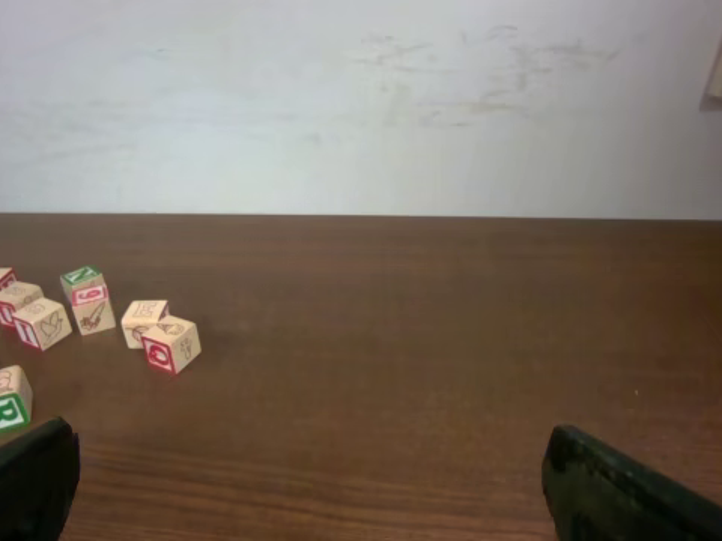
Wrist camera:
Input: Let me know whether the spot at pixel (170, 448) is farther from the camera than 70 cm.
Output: No.
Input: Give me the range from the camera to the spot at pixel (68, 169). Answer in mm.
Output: It's about 613 mm away.
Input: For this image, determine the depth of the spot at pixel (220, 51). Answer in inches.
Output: About 21.4 in from the camera.
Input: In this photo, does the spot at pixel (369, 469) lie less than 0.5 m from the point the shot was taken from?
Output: Yes.
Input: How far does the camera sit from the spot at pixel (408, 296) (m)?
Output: Approximately 0.470 m.
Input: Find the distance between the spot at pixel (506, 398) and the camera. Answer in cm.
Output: 35.5 cm, roughly.
